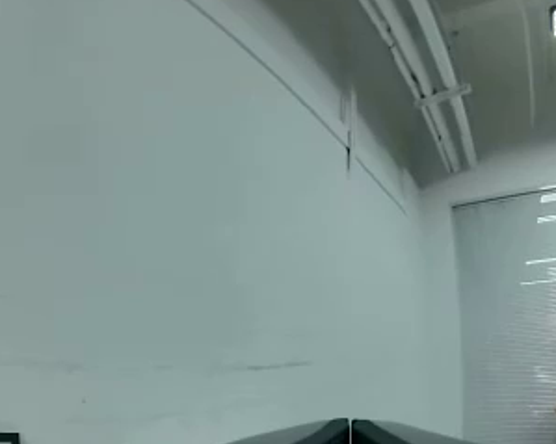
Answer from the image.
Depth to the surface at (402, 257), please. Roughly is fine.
Around 6 ft.

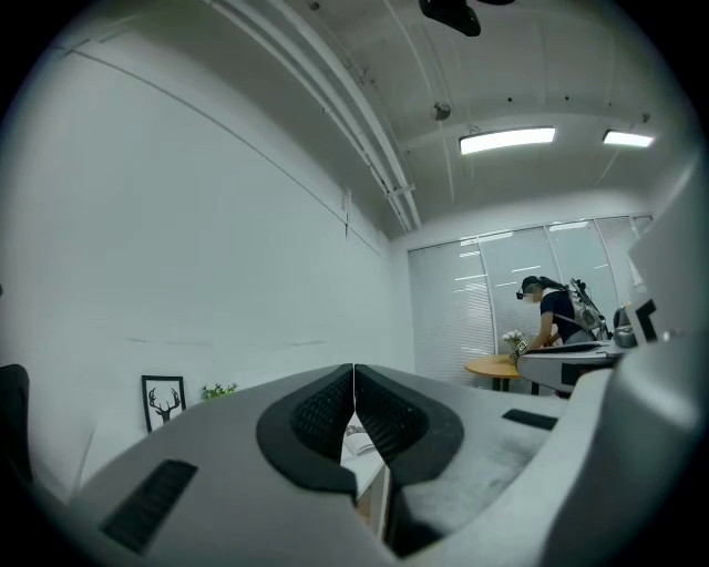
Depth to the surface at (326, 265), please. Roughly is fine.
Around 4 ft.

